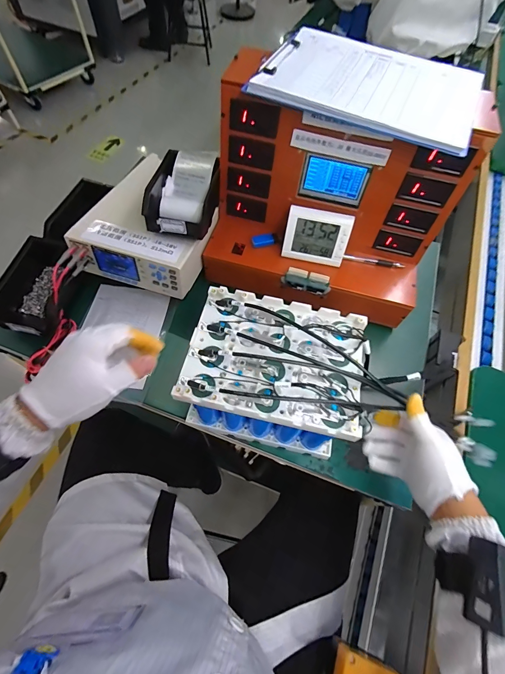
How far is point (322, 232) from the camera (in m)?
0.562
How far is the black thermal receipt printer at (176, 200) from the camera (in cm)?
57.3
